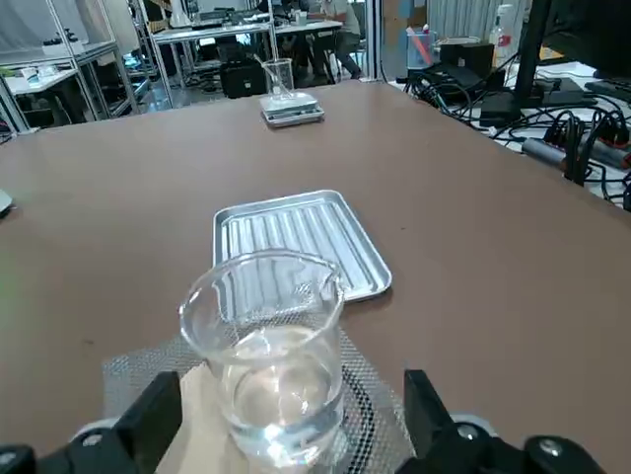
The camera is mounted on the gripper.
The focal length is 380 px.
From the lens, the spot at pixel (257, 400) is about 18 cm away.
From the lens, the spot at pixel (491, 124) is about 85 cm away.
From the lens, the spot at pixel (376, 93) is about 115 cm away.
